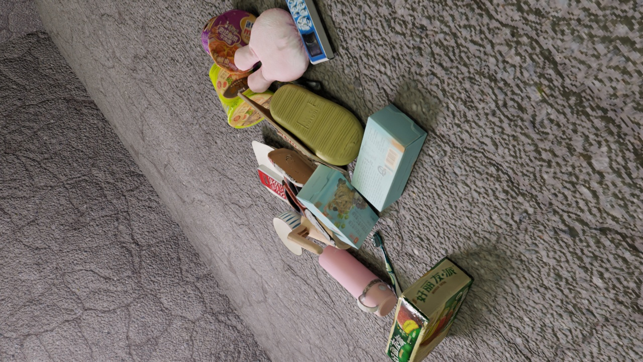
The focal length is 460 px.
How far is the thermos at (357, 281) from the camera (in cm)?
100.3
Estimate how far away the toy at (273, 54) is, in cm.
79.3
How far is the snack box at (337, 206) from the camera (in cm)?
83.0
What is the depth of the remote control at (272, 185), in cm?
107.0
